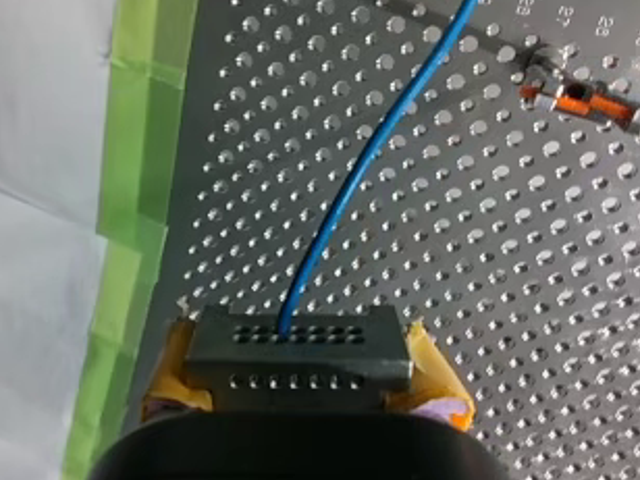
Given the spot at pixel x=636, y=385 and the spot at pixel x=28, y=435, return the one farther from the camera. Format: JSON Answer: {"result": "spot at pixel x=28, y=435"}
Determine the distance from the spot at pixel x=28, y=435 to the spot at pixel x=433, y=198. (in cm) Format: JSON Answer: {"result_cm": 40.3}
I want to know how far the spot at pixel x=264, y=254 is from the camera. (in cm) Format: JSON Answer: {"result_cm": 41.0}
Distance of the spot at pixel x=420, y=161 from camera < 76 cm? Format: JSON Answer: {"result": true}
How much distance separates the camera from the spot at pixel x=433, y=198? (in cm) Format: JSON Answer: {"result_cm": 37.2}
